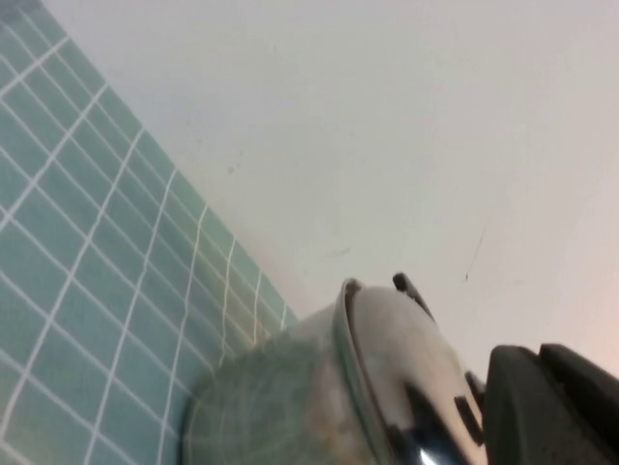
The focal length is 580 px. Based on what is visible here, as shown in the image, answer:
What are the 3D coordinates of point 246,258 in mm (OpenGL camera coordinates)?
(-65, -20, -626)

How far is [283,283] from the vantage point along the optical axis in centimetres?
65.5

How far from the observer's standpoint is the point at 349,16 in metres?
0.505

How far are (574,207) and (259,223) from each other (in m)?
0.325

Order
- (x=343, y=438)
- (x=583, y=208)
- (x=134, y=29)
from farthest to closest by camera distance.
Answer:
(x=583, y=208) → (x=134, y=29) → (x=343, y=438)

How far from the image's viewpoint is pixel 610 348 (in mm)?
707

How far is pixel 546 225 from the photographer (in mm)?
615

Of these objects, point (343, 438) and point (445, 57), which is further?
point (445, 57)

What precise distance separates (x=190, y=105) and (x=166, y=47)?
53 mm

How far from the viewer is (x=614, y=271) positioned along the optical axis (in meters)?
0.645

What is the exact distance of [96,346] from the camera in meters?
0.338

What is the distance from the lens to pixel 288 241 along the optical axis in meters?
0.626

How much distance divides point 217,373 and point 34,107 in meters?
0.222

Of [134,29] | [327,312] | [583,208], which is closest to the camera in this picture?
[327,312]

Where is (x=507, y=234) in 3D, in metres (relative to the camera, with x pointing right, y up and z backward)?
(0.213, 0.005, -0.622)

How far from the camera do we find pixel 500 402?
103 millimetres

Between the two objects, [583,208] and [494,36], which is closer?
[494,36]

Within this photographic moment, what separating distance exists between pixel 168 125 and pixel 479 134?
0.971ft

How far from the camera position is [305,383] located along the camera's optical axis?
0.333 meters

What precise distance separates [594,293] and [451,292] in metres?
0.159

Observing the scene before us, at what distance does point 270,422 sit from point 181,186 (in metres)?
0.298

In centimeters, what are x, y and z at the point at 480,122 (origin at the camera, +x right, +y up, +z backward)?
(16.5, 11.2, -55.9)

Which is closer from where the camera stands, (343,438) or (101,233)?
(343,438)
